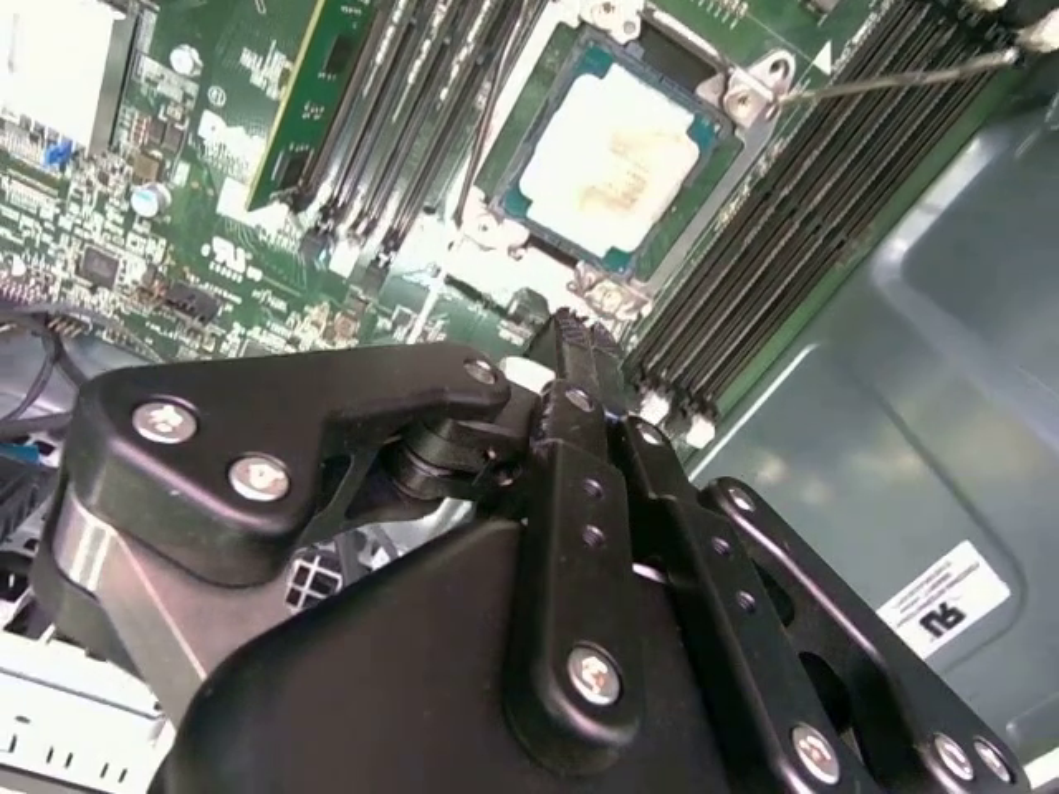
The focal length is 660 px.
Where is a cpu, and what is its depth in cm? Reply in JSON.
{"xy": [616, 153], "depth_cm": 19.2}
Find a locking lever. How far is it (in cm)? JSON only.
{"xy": [902, 81], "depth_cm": 18.5}
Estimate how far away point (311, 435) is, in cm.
7.9
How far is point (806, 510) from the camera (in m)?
0.193
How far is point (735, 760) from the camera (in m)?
0.067
